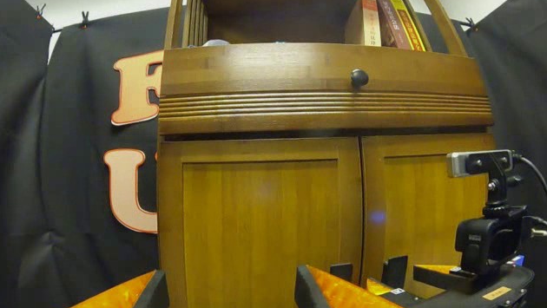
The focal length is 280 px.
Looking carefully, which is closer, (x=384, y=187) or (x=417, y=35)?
(x=384, y=187)

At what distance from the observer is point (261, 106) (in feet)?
1.19

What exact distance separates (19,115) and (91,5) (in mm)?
1218

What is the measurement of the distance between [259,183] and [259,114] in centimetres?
10.2

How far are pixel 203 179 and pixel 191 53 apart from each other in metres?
0.21

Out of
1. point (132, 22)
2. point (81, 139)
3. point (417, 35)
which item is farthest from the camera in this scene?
point (132, 22)

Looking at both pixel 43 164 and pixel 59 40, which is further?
pixel 59 40

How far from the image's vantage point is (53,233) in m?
0.68

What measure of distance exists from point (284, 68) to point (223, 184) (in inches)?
7.96

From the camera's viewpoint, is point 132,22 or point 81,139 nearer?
point 81,139

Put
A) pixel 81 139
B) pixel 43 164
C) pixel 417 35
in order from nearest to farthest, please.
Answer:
pixel 417 35 → pixel 43 164 → pixel 81 139

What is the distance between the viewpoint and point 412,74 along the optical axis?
1.284ft

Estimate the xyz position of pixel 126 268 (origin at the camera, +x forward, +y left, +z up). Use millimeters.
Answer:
(791, 492, -463)

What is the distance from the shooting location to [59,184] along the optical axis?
0.74 meters

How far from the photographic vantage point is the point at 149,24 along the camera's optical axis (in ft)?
3.01

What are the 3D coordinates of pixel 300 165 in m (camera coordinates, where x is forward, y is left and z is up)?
(0.368, -0.036, -0.017)

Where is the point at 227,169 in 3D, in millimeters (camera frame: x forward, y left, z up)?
(358, 60, -23)

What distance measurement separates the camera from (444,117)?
0.38 metres

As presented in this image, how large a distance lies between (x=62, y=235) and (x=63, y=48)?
0.86m

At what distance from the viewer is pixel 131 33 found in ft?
2.98

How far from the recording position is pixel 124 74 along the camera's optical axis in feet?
2.79

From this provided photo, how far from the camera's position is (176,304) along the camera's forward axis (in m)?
0.33

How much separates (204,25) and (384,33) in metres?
0.53
